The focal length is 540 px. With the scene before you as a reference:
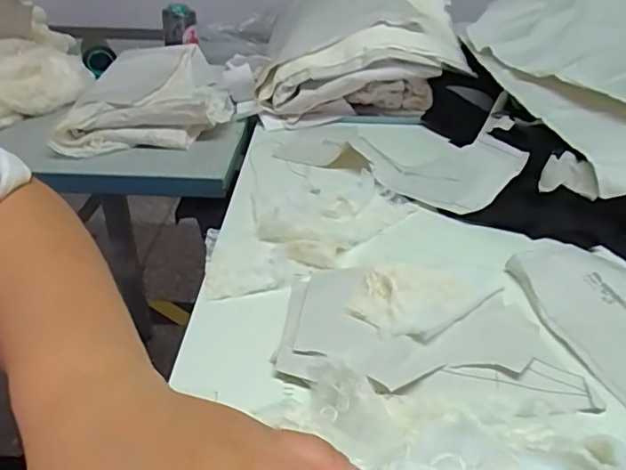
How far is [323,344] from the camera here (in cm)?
37.1

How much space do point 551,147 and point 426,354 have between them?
30.6cm

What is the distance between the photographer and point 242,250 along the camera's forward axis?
489 millimetres

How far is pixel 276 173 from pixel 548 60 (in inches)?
15.21

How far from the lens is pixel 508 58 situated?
718 millimetres

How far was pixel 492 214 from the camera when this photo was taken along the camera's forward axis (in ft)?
1.77

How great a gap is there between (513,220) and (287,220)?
8.74 inches

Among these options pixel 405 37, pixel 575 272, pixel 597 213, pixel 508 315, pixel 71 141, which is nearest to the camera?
pixel 508 315

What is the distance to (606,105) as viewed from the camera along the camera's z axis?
1.873 feet

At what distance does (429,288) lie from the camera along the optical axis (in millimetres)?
422

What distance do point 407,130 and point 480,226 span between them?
0.26m

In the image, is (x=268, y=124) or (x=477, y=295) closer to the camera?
(x=477, y=295)

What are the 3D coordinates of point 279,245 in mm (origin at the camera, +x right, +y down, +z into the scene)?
(-30, 9, 488)

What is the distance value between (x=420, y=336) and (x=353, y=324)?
49 millimetres

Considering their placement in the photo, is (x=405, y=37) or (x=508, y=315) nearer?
(x=508, y=315)

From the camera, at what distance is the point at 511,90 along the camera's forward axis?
2.184ft

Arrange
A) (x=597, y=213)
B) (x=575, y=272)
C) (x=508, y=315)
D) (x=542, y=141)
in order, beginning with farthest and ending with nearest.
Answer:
1. (x=542, y=141)
2. (x=597, y=213)
3. (x=575, y=272)
4. (x=508, y=315)

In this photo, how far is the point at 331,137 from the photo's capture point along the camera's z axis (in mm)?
710

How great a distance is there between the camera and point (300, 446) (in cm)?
17.9

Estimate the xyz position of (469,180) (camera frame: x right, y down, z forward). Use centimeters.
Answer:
(16.3, -5.7, 56.6)

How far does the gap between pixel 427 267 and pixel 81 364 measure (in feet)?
1.01

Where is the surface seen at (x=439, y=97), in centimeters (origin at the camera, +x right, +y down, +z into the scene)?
(17.8, -19.3, 76.6)

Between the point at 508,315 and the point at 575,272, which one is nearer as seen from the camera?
the point at 508,315
